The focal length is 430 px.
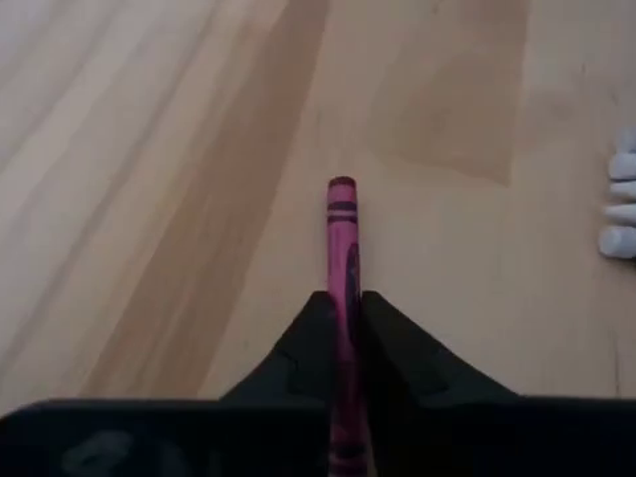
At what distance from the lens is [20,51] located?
10.9cm

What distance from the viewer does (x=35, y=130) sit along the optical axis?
0.100 m

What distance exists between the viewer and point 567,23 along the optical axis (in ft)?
0.375

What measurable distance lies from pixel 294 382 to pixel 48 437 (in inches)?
1.36

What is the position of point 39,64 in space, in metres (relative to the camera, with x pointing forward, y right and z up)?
(0.108, -0.072, 0.045)

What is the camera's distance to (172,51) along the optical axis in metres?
0.110

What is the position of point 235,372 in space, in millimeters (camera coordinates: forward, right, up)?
(79, -16, -25)

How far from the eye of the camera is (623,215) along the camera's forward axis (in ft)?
0.304

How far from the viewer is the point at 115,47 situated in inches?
4.35

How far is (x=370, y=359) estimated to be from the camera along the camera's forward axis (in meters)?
0.080

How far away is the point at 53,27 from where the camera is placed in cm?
11.3

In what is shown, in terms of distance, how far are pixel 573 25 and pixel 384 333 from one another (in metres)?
0.098

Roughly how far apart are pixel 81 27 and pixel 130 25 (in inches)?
0.52

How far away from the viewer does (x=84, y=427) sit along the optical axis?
0.110 feet

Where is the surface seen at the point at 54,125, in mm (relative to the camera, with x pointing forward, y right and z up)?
(101, -63, 27)

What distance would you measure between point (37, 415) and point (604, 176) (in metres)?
0.111
